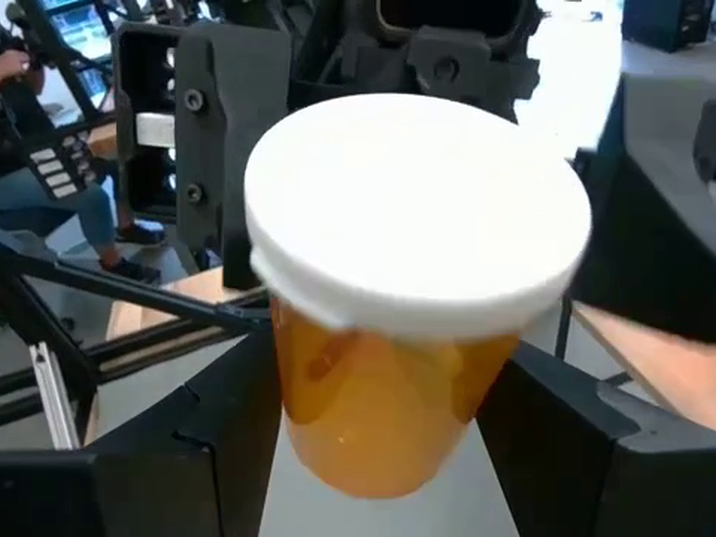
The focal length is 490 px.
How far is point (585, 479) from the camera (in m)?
0.067
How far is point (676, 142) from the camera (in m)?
0.105
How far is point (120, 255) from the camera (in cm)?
222.2
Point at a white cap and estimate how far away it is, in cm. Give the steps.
Location: (421, 214)
Opposite edges: (246, 216), (589, 216)
Span in the image = 589 − 246 = 343 px
Actual span ≈ 4.0 cm
Distance from the camera = focal length × actual span / span in the image = 490 × 4.0 / 343 = 5.7 cm
